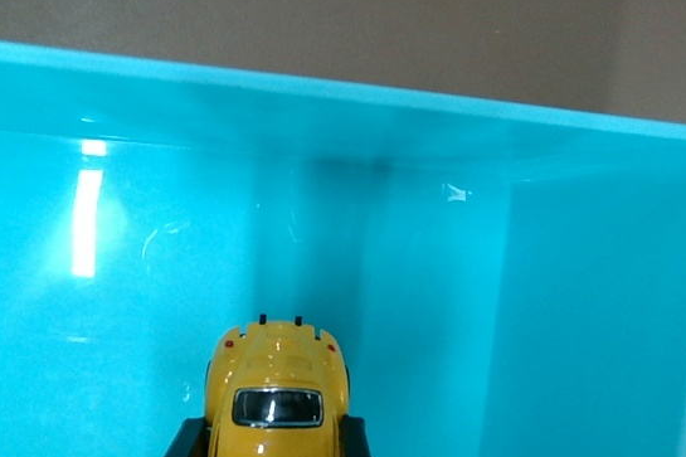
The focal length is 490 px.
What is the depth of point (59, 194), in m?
0.207
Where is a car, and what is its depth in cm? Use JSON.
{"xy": [275, 443], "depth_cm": 13.6}
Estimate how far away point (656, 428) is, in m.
0.160
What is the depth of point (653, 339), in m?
0.163
